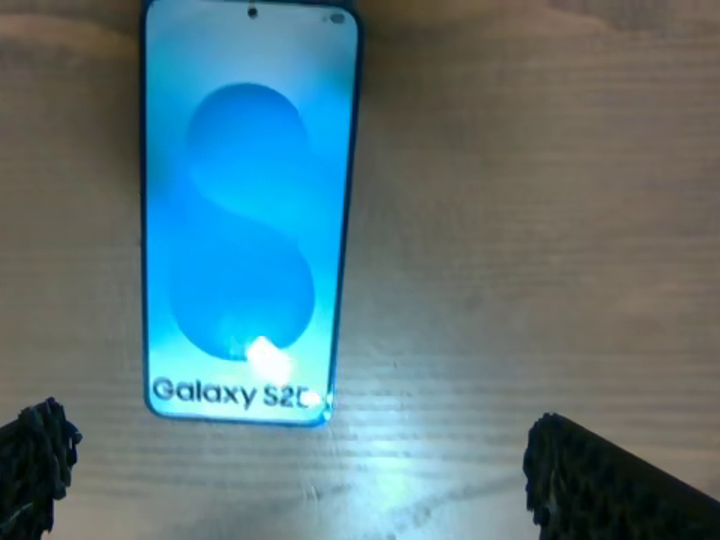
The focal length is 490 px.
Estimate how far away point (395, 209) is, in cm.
18.5
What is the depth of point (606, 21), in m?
0.170
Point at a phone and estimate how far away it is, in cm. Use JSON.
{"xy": [251, 69], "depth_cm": 16.3}
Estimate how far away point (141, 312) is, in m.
0.192
